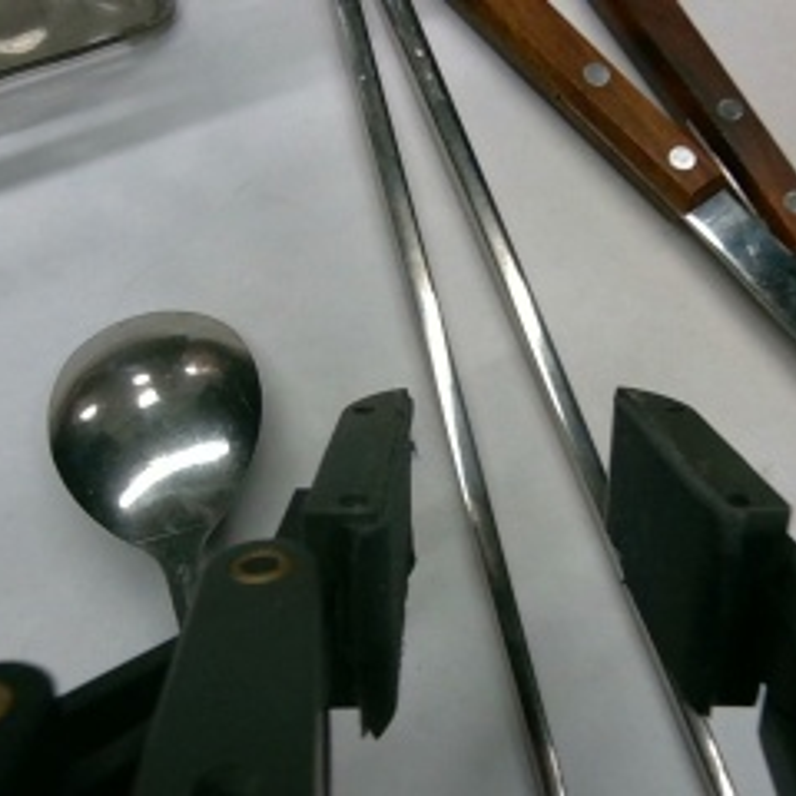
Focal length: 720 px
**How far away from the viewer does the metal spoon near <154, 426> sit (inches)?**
4.9 inches

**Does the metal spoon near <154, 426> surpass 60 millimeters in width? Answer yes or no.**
no

